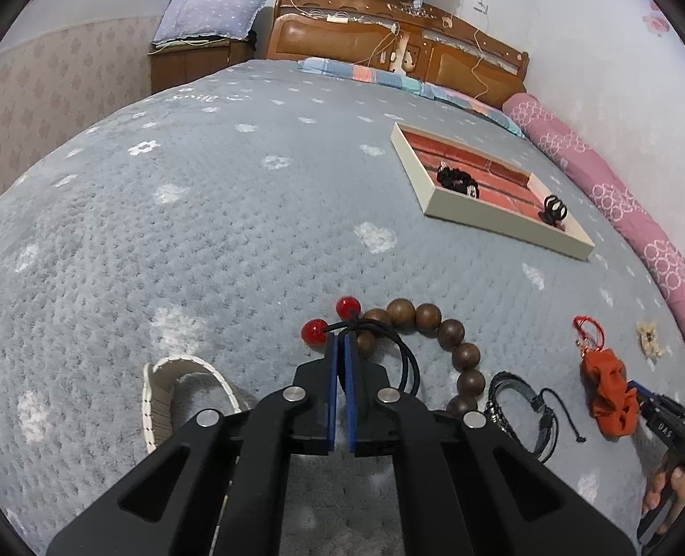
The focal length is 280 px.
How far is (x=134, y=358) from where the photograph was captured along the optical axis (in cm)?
11.8

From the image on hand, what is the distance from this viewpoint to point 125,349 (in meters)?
0.119

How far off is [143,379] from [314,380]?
103mm

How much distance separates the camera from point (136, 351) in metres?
0.122

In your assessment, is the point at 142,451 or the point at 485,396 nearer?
the point at 142,451

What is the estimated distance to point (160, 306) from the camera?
0.145 meters

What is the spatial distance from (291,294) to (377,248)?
0.289ft

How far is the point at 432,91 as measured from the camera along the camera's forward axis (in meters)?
1.147

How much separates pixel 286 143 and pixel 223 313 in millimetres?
284

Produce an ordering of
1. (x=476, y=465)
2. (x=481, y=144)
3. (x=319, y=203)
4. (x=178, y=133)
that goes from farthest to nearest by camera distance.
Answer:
(x=481, y=144) → (x=178, y=133) → (x=319, y=203) → (x=476, y=465)

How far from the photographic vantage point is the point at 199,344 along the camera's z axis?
0.139 meters

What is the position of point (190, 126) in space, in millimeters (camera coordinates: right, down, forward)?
(-247, -245, 350)

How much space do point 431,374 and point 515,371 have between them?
75 mm

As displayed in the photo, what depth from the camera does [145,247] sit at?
0.171 meters

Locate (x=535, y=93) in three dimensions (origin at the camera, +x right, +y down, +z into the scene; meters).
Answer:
(1.344, -1.274, 1.234)

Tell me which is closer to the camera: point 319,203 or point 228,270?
point 228,270

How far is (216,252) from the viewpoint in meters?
0.187

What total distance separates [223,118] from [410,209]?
36.5cm

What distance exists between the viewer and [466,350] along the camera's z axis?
161 millimetres

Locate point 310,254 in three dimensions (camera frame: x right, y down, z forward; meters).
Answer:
(-0.024, -0.018, 0.207)

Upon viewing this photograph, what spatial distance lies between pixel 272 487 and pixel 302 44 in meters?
1.897

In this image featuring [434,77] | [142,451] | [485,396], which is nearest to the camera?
[142,451]

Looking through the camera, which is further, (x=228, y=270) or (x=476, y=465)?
(x=228, y=270)
